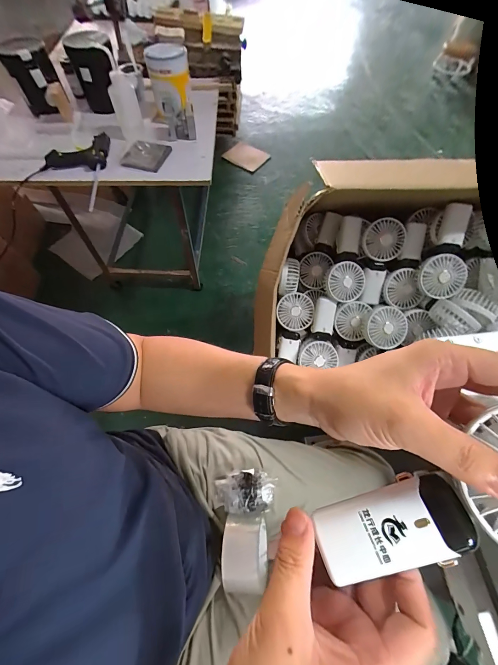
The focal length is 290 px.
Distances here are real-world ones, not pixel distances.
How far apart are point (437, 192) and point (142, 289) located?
1.214 m

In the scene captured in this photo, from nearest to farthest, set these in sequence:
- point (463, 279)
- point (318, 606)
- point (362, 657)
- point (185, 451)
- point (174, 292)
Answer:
point (362, 657), point (318, 606), point (185, 451), point (463, 279), point (174, 292)

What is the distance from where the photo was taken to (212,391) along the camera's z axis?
29.0 centimetres

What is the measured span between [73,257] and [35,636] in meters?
1.569

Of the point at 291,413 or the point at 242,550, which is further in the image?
the point at 242,550

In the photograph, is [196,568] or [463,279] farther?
[463,279]

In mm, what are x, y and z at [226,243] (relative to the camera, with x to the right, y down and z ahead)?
(-119, -471, 1537)

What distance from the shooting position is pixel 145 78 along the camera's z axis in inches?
33.36

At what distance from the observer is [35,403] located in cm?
19.1

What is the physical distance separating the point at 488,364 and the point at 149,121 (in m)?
0.982

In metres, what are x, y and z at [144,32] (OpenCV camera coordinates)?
(-0.287, -0.821, 0.790)

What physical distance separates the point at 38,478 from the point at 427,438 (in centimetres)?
23.2

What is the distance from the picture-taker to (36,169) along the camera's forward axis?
69.6 centimetres

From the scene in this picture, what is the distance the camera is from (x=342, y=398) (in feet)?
0.647

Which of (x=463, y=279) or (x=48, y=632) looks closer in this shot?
(x=48, y=632)

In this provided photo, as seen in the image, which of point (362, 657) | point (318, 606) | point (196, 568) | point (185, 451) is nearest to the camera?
point (362, 657)

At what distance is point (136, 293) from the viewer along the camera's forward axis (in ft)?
4.585

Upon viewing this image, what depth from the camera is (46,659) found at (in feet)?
0.532

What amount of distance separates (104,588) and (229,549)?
0.238 metres

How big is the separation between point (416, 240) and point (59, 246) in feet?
5.087

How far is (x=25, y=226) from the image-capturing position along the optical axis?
54.98 inches

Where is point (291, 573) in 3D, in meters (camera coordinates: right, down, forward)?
(0.027, 0.152, 0.182)

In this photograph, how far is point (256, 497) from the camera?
413 millimetres
